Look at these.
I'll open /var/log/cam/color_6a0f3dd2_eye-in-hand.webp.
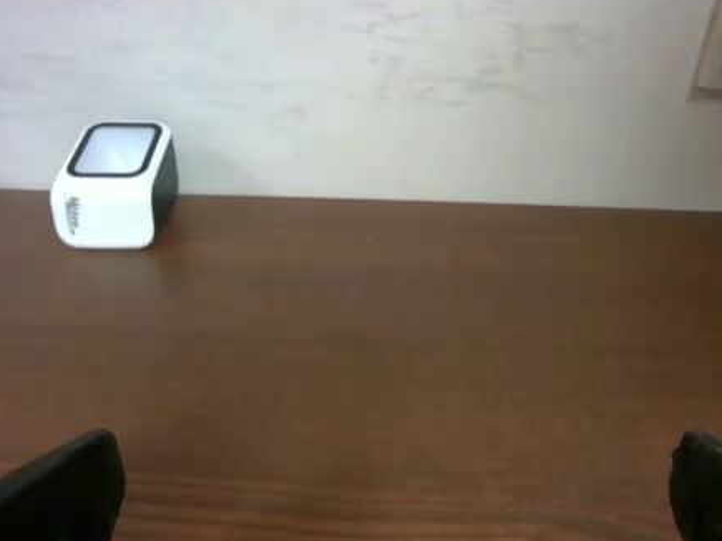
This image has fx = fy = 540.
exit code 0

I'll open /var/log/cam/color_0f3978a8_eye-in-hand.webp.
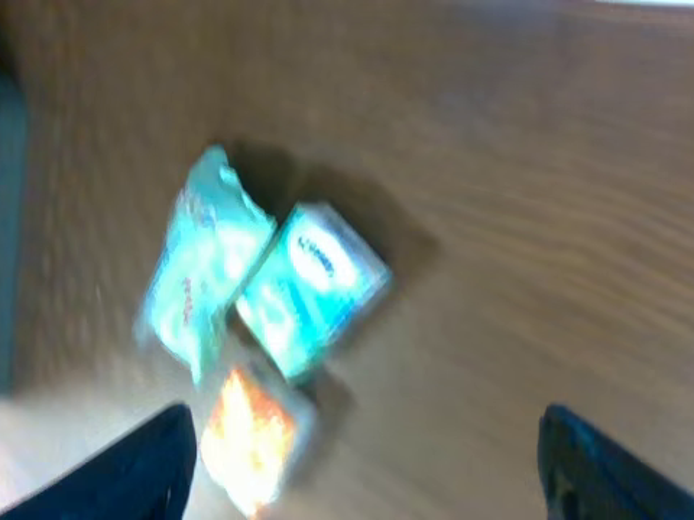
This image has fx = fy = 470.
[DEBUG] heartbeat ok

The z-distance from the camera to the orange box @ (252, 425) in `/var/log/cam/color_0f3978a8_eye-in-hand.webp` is 262 mm.
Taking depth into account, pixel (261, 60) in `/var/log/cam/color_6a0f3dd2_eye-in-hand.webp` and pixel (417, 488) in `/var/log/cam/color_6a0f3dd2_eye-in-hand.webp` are 449 mm apart.
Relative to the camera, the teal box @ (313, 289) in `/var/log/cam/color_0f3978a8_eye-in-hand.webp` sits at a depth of 234 mm.
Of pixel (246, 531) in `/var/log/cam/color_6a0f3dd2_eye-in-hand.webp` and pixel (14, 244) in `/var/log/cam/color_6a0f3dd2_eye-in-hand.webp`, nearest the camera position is pixel (246, 531) in `/var/log/cam/color_6a0f3dd2_eye-in-hand.webp`.
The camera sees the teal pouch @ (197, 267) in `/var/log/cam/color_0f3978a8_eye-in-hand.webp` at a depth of 258 mm.
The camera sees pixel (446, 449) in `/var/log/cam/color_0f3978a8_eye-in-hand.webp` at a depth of 231 mm.
